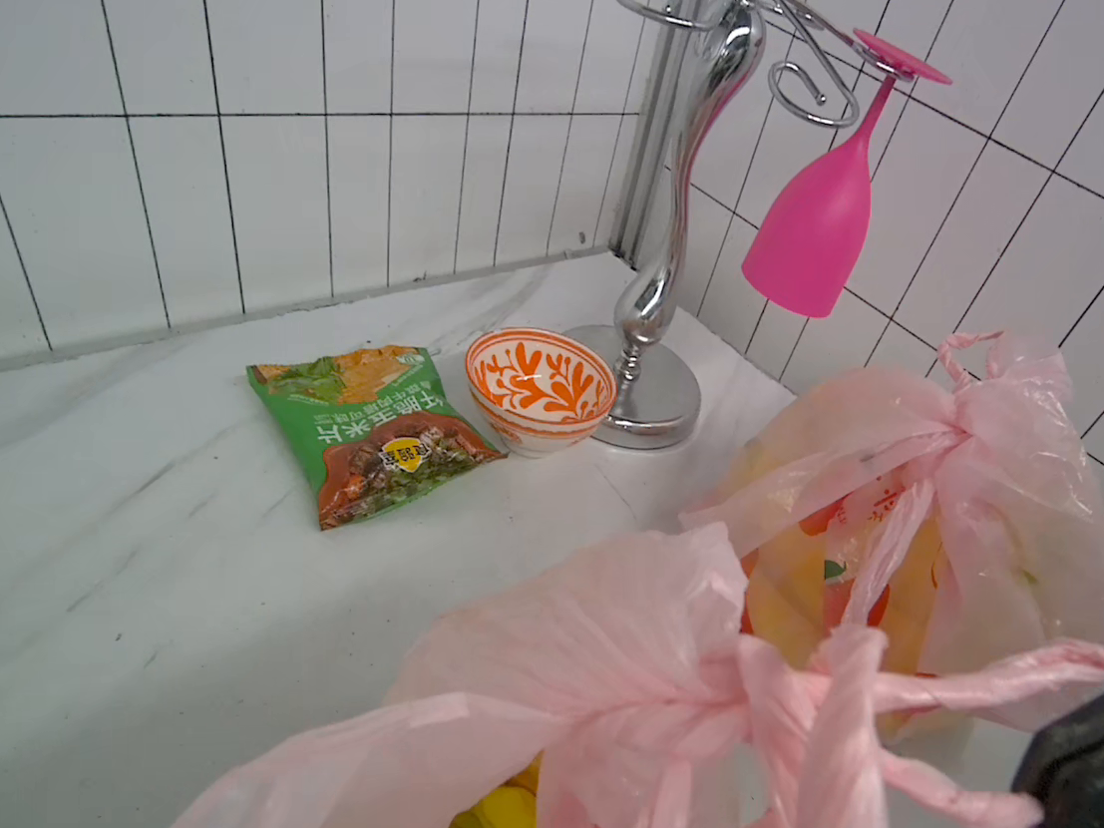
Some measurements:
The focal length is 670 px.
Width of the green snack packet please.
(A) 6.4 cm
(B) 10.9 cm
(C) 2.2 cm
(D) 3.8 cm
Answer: (B)
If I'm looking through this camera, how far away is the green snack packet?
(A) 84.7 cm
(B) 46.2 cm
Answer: (B)
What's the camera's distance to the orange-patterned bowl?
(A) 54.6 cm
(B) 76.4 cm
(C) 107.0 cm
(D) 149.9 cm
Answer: (A)
